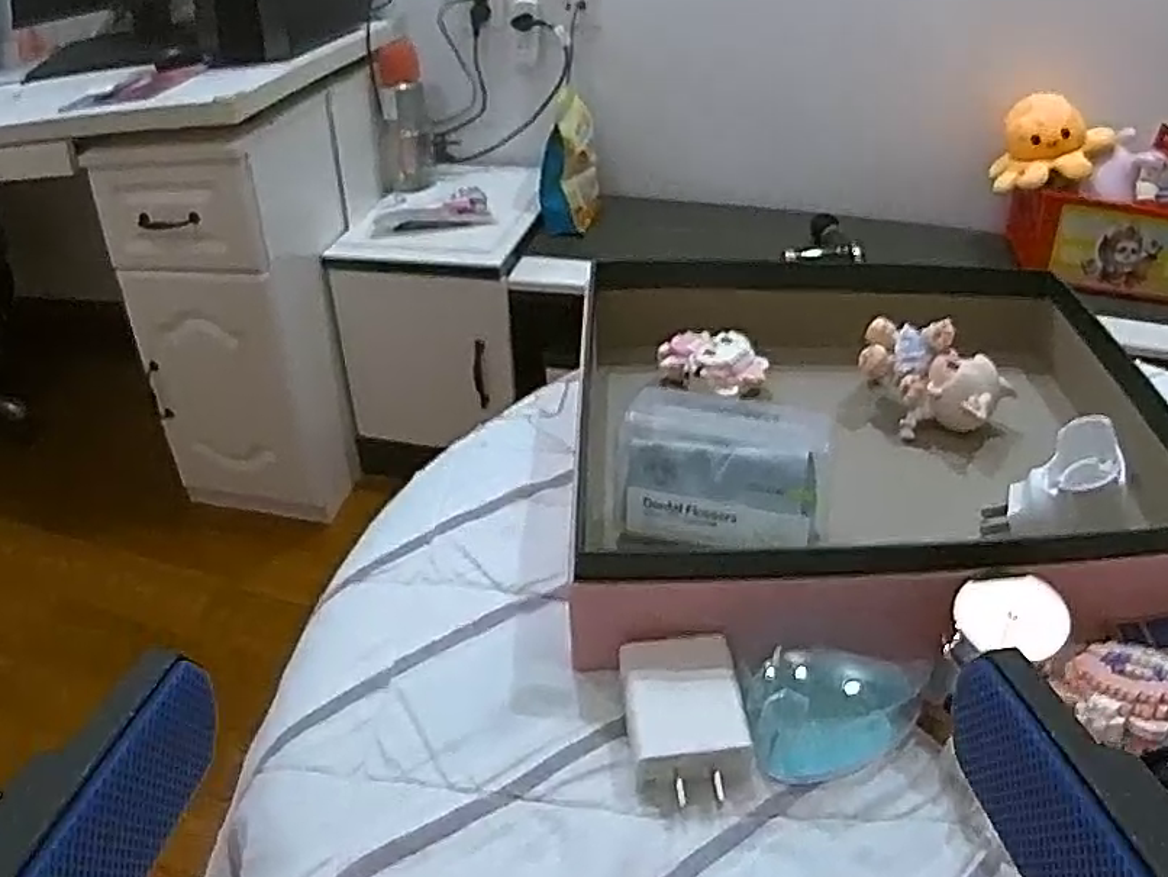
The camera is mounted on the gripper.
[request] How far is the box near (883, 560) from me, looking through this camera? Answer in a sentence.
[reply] Seen from the camera, the box near (883, 560) lies at a depth of 11.5 inches.
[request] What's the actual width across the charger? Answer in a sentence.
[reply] The physical width of the charger comes out to 1.5 inches.
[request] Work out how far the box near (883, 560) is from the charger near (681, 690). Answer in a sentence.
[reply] Measured point to point, the box near (883, 560) and the charger near (681, 690) are 3.2 inches apart.
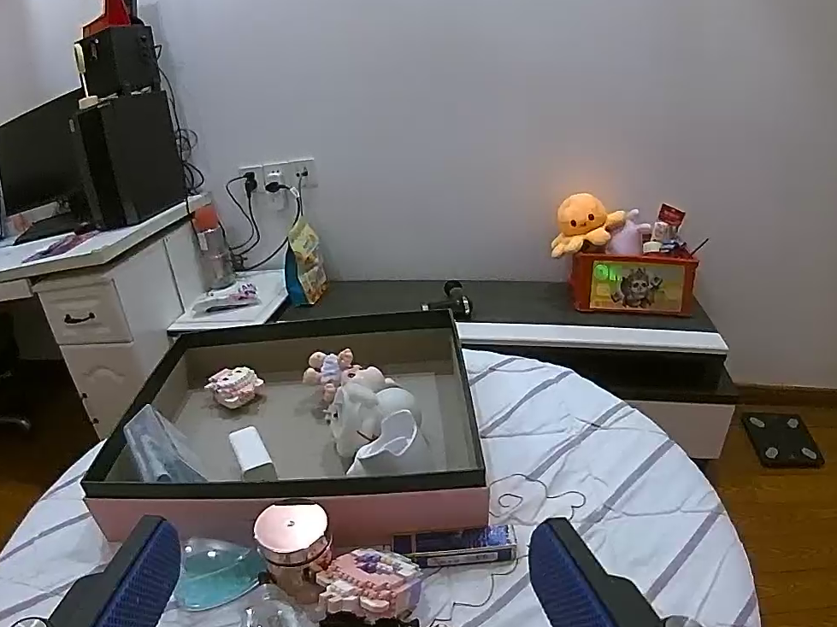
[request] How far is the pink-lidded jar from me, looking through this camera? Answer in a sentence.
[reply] Seen from the camera, the pink-lidded jar lies at a depth of 11.3 inches.
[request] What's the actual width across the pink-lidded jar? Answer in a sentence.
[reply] The physical width of the pink-lidded jar comes out to 1.5 inches.
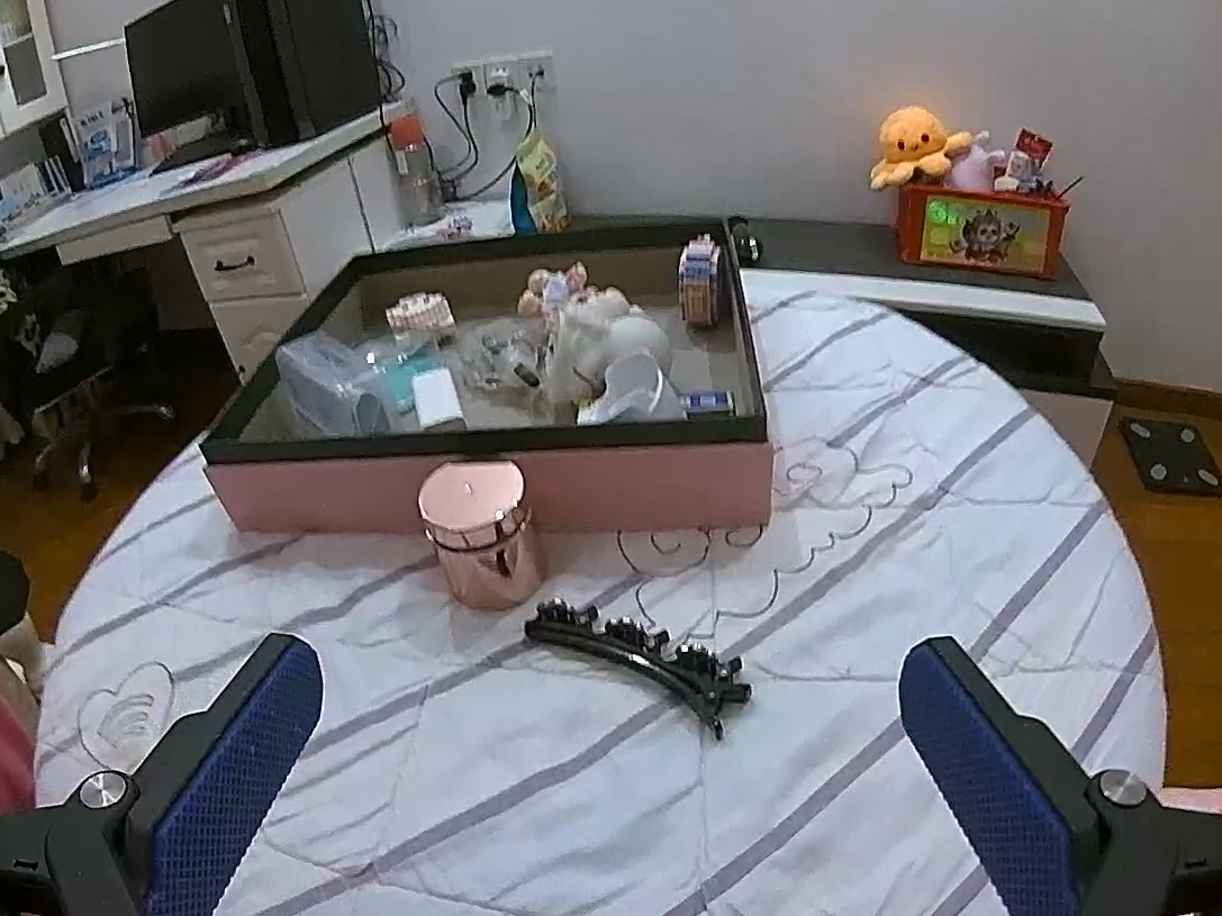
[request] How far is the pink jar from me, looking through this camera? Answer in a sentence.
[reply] Seen from the camera, the pink jar lies at a depth of 10.6 inches.
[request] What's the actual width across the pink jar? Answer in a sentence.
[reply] The physical width of the pink jar comes out to 1.6 inches.
